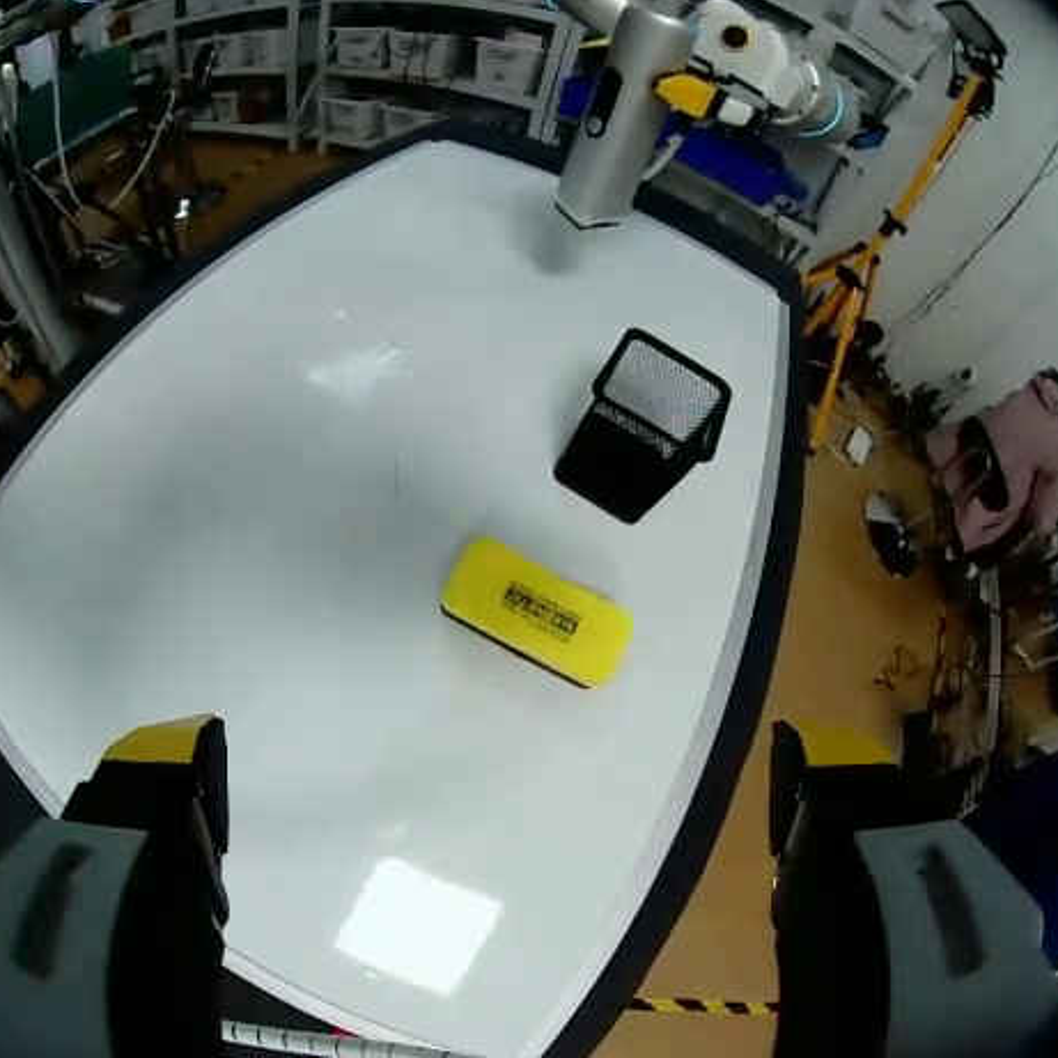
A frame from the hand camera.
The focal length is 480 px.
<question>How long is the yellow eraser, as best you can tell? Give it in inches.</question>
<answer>around 4.4 inches</answer>
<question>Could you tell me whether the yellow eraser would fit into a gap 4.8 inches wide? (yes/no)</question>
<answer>Yes</answer>
